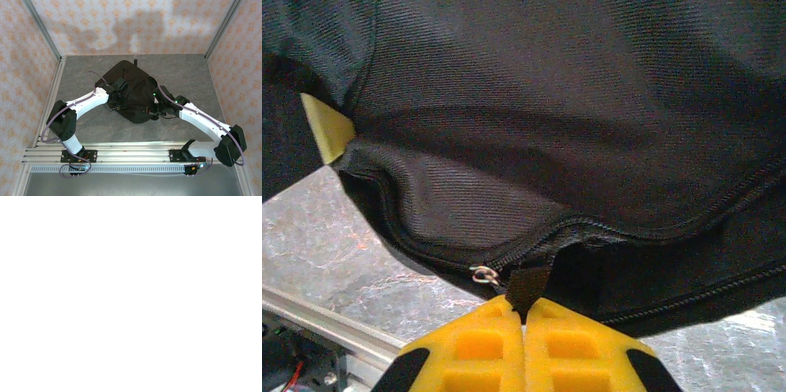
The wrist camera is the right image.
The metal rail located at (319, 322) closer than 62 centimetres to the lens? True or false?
True

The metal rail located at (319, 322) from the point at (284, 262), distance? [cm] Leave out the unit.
9.1

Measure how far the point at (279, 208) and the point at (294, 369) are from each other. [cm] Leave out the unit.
19.5

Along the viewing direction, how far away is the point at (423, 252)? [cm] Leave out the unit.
13.9

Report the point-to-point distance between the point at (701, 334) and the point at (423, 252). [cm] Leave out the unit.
16.8

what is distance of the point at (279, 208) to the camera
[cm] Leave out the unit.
38.8

